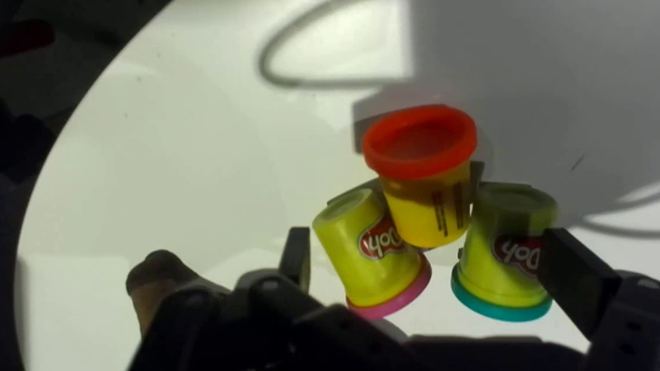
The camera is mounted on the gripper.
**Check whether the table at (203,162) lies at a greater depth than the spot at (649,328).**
yes

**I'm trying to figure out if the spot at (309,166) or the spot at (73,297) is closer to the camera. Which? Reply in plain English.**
Between the spot at (309,166) and the spot at (73,297), the one that comes first in depth is the spot at (309,166).

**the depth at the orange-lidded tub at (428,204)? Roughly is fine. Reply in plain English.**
The estimated depth of the orange-lidded tub at (428,204) from the camera is 7 in.

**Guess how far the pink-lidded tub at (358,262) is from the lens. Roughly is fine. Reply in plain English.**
From the lens, the pink-lidded tub at (358,262) is about 9 in away.

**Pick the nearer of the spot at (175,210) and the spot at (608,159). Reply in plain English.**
For the spot at (175,210) versus the spot at (608,159), closer to the camera is the spot at (608,159).

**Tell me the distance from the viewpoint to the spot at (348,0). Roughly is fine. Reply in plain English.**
The scene depth at the spot at (348,0) is 8 in.

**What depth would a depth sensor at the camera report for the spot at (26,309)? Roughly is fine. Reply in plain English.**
The spot at (26,309) appears at a camera distance of 14 in.

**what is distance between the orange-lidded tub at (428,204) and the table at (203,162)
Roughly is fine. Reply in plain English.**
A straight line from the orange-lidded tub at (428,204) to the table at (203,162) would be 5 in long.

